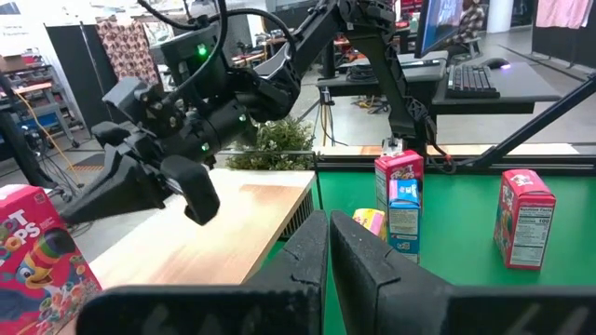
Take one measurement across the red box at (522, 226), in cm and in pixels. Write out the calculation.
Actual span: about 13.9 cm
Endpoints: (517, 267), (531, 170)
Apparent span = sqrt((531 - 517)^2 + (267 - 170)^2) = 98 px
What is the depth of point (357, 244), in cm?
7.7
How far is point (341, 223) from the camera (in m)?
0.092
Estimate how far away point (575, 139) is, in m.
2.681
